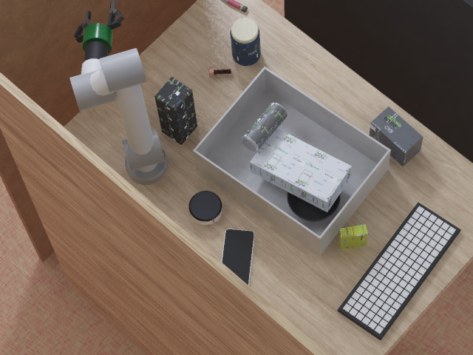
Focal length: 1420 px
Q: Please estimate how far the jar seen at (245, 41) lies from the box seen at (352, 237).
A: 0.59 meters
B: 2.69 meters
C: 1.26 meters
D: 0.28 meters
A: A
Q: Measure how far the can seen at (264, 126) and the point at (435, 215) are from each other.
A: 0.79 meters
B: 0.49 meters
A: B
Q: Find how much deeper the point at (390, 94) is than the box seen at (352, 237) in this image.
A: 0.85 meters
B: 0.45 meters
A: A
Q: Tell me how far into the scene the can seen at (264, 126) sits, measured from the camera.
A: 2.19 meters
B: 3.59 meters
C: 1.34 meters
D: 0.82 meters
A: B
Q: Need to know how much deeper the point at (430, 96) is than the point at (306, 239).
A: 0.37 meters
B: 0.62 meters
A: B
